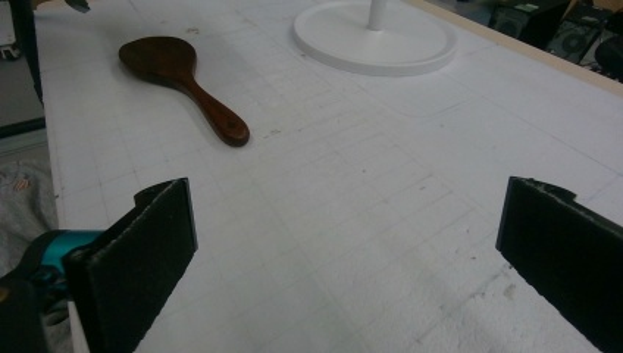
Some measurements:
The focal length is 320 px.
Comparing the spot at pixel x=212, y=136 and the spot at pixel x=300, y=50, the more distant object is the spot at pixel x=300, y=50.
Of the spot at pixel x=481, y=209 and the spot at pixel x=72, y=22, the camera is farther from the spot at pixel x=72, y=22.
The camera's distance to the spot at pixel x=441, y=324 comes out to 17 cm.
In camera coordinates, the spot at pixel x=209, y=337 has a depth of 16 cm.
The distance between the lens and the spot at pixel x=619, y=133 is 29 cm.
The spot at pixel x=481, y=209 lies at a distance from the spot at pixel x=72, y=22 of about 53 cm.
